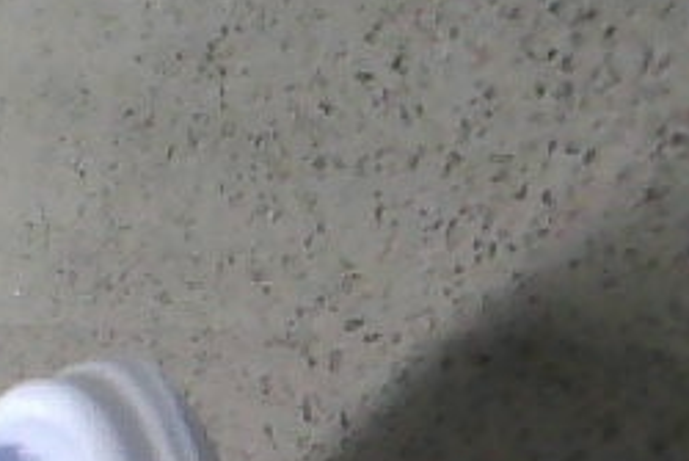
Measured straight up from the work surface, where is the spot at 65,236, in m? 0.000 meters
